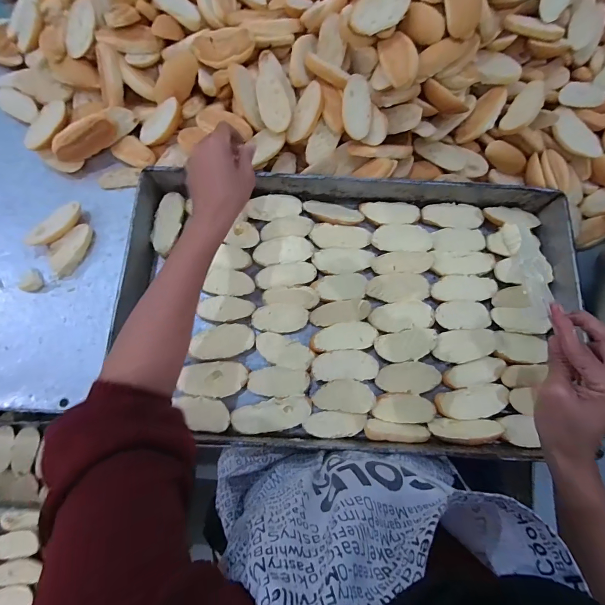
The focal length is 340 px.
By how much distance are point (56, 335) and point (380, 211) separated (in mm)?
510

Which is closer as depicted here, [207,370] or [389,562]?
[389,562]

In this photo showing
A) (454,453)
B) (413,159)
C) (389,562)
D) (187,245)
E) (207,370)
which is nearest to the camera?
(389,562)

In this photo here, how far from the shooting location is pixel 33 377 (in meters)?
0.476

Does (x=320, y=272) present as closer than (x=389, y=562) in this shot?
No

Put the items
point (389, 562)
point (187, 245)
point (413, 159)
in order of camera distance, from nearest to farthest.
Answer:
1. point (389, 562)
2. point (187, 245)
3. point (413, 159)

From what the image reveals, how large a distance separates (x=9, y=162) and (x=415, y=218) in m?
0.658

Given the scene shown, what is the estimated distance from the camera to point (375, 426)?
43.9 cm

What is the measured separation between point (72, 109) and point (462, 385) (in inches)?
28.79

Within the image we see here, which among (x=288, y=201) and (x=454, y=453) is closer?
(x=454, y=453)

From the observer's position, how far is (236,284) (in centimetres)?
49.6

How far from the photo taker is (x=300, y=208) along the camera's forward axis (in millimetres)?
523

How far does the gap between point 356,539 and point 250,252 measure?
38.9 cm

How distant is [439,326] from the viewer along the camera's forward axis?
1.600ft

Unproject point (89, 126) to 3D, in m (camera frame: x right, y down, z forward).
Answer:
(-0.318, -0.264, 0.511)

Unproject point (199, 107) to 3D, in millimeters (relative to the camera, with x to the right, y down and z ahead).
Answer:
(-156, -295, 513)

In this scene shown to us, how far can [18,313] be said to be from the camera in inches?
19.70

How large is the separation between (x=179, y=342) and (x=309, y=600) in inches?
9.42

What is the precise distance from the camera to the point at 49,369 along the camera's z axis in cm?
47.9

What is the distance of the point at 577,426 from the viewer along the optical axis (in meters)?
0.291

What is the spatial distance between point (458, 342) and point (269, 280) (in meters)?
0.283

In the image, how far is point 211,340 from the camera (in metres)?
0.480

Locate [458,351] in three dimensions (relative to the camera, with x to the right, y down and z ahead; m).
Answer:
(0.220, 0.069, 0.474)
